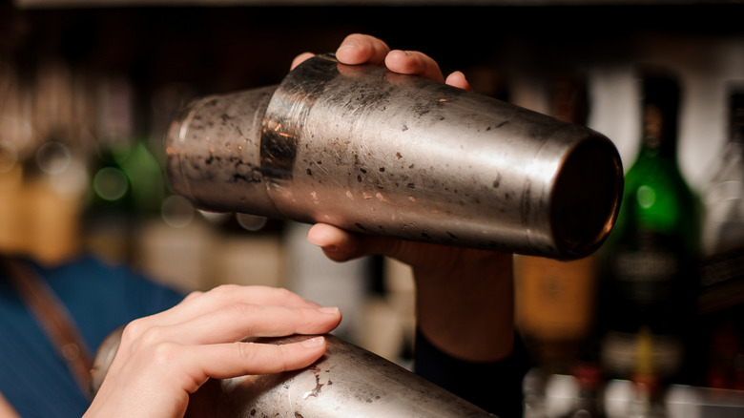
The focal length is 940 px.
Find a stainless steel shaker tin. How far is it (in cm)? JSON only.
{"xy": [400, 161], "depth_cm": 47.6}
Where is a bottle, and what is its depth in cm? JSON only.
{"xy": [651, 246], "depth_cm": 96.6}
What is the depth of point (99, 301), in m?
1.246
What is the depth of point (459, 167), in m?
0.462
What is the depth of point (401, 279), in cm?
110.2
